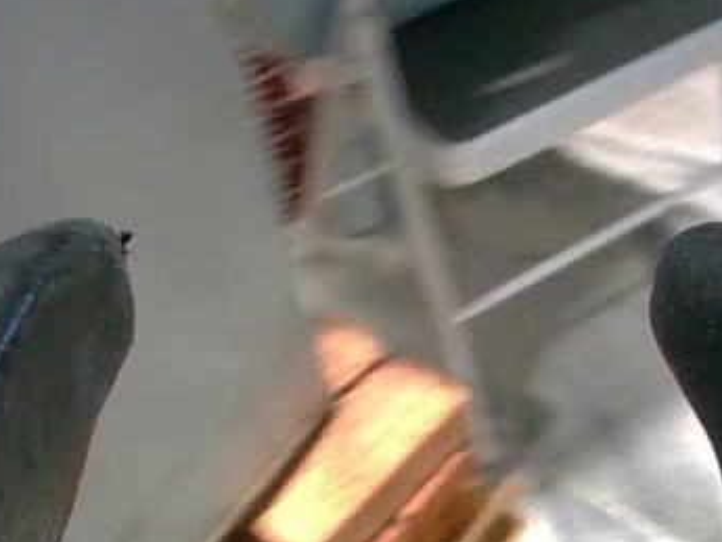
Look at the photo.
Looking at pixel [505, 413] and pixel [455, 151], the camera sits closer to pixel [455, 151].
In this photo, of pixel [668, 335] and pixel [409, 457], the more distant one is pixel [409, 457].
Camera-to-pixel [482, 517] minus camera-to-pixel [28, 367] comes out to 81.3 centimetres.
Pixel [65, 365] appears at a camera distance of 8.1 centimetres.
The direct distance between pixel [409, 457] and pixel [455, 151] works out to 28.4 centimetres.
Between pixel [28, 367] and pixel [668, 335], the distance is 6.8 centimetres.
